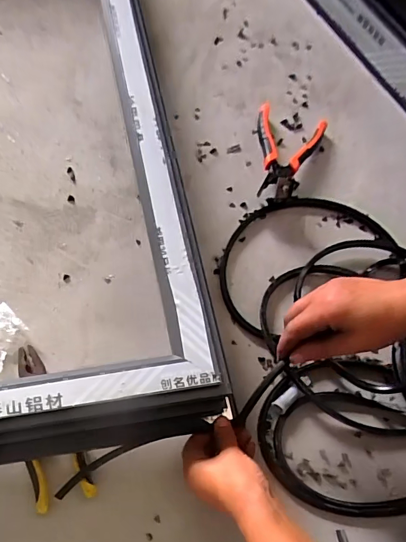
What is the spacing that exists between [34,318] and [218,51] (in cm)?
52.8

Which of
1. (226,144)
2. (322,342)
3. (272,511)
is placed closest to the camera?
(272,511)

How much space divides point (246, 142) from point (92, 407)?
1.557 feet

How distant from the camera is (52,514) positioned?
0.369m

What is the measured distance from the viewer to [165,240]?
46.2 cm

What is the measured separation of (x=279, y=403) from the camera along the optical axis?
1.566 feet

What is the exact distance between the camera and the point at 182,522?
1.296 ft

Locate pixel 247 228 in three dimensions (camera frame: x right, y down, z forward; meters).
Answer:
(0.052, -0.041, 0.613)

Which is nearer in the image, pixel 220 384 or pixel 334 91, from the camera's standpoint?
pixel 220 384

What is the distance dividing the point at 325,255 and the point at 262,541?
1.282ft

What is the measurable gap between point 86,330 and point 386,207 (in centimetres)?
45.7

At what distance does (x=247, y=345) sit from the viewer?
52.3cm

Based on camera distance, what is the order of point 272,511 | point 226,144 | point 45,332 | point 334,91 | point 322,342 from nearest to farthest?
point 272,511
point 322,342
point 45,332
point 226,144
point 334,91

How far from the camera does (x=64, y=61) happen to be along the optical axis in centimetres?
69.4

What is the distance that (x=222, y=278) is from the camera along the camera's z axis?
1.858 feet

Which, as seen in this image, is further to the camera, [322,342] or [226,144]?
[226,144]

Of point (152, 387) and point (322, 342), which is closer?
point (152, 387)

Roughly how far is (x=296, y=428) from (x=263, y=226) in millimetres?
278

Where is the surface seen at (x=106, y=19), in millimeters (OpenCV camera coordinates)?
(-136, -301, 635)

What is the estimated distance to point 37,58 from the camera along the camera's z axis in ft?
2.236

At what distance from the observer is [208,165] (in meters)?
0.661

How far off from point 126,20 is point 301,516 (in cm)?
65.4

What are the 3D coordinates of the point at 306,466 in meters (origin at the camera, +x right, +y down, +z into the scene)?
(0.121, 0.229, 0.456)
